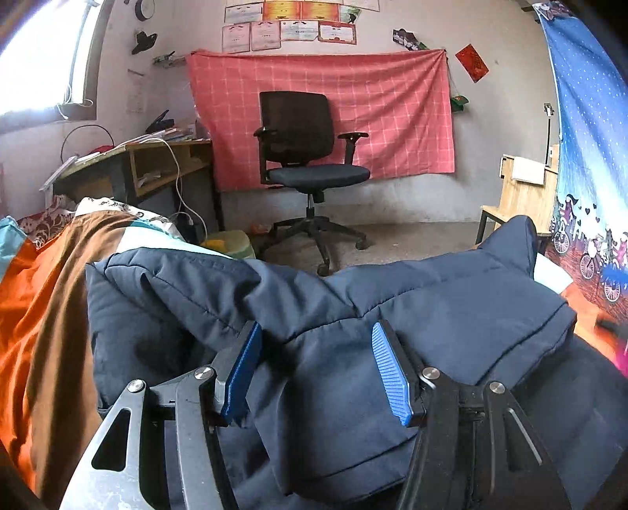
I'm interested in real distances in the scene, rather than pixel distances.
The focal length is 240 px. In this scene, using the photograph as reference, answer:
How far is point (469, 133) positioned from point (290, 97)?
150.6 centimetres

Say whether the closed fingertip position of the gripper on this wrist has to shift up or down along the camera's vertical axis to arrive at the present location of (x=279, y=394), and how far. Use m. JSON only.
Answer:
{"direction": "down", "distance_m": 0.027}

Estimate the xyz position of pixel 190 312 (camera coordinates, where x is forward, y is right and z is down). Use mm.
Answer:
(119, -69, 27)

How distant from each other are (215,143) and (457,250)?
175.8cm

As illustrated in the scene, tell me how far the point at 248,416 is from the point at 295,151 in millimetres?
1414

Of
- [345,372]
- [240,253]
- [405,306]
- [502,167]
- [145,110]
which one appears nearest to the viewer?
[345,372]

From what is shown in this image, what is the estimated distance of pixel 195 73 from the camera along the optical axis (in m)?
1.006

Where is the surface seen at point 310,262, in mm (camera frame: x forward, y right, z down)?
(1332, -30, -8)

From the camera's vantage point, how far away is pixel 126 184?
446 mm

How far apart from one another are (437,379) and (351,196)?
68.15 inches

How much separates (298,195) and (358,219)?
48.9 centimetres

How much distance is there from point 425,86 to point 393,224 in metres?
1.176

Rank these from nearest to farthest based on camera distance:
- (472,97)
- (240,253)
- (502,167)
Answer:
(240,253), (502,167), (472,97)

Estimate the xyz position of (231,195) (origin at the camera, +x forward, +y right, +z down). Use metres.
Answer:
(1.557, -0.586, -0.474)

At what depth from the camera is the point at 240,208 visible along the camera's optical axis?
5.296ft

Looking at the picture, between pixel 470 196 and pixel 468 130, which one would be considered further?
pixel 470 196

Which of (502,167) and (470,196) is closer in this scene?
(502,167)

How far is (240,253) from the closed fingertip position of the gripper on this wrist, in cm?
66.7

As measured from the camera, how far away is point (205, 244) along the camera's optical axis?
70.7 centimetres

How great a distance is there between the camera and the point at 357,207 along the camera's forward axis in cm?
174.5

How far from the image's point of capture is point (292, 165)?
1.390 metres

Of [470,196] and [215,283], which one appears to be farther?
[470,196]

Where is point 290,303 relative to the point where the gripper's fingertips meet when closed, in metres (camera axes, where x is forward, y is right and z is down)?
(0.000, -0.014, -0.013)

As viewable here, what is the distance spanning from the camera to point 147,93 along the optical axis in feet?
2.878

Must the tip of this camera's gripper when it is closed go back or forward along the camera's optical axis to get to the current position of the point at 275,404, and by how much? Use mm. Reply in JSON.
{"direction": "back", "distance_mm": 32}

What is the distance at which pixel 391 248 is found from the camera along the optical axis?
148.7 cm

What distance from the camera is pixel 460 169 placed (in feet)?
5.496
